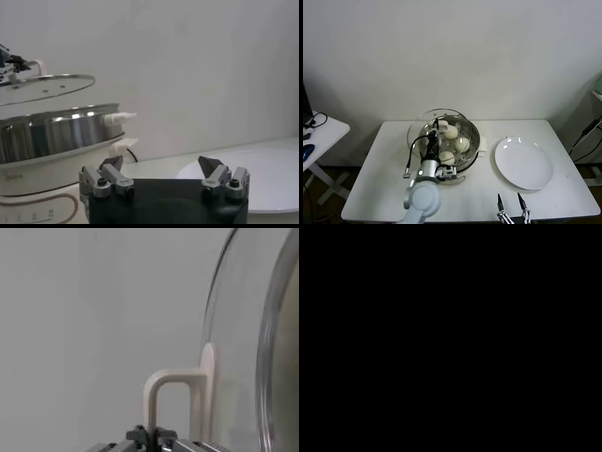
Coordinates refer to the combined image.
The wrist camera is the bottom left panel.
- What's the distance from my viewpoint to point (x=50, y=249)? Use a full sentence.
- Measured from the camera, point (x=50, y=249) is 54.1 cm away.
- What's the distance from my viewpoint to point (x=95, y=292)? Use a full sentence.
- Measured from the camera, point (x=95, y=292) is 53.8 cm away.
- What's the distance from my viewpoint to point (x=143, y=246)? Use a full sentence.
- Measured from the camera, point (x=143, y=246) is 53.8 cm away.
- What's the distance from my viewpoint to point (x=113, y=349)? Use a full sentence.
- Measured from the camera, point (x=113, y=349) is 53.6 cm away.
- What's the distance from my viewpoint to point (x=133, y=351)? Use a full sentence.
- Measured from the camera, point (x=133, y=351) is 53.6 cm away.
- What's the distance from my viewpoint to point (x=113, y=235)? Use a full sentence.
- Measured from the camera, point (x=113, y=235) is 54.0 cm away.
